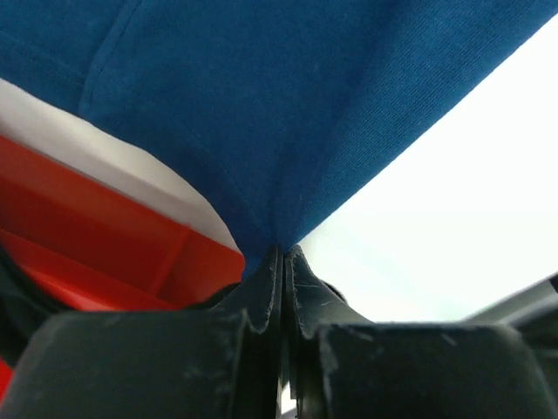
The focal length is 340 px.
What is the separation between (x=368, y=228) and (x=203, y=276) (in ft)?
0.313

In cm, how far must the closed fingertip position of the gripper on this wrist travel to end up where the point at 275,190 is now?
2.9

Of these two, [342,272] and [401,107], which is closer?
[401,107]

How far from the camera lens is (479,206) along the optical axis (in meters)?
0.174

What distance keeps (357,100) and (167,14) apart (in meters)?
0.082

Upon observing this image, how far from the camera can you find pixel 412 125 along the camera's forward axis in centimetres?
12.7

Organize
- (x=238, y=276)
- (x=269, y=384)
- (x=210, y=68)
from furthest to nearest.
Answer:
(x=238, y=276) → (x=210, y=68) → (x=269, y=384)

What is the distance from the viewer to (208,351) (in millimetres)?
32

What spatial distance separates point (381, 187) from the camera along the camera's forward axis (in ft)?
0.573

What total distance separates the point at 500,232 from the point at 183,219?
0.590 feet

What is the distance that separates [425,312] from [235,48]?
0.203m

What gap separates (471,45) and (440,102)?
2.0 cm

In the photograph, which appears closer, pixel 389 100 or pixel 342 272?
pixel 389 100

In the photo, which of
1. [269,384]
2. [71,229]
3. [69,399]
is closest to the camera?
[69,399]

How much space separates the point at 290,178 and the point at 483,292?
15.4 cm

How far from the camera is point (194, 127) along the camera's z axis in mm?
161

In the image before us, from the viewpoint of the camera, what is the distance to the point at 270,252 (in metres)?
0.133

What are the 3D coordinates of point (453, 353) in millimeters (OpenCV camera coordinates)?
(16, 14, 32)

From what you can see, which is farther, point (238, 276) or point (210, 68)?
point (238, 276)

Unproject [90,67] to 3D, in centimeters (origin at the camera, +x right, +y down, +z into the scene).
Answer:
(-8.6, -6.4, 15.1)

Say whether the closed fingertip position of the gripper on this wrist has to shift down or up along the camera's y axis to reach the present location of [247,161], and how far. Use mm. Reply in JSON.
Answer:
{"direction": "up", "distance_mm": 42}

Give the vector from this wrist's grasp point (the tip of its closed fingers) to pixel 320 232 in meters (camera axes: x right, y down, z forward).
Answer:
(0.021, -0.006, 0.051)

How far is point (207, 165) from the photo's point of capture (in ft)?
0.550

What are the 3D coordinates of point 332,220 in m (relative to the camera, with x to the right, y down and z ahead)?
(0.028, 0.006, 0.193)

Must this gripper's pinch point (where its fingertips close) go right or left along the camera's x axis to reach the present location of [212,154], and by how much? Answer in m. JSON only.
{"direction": "left", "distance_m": 0.035}

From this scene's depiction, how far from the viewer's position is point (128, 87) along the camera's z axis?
155 mm

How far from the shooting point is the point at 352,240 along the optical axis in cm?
20.0
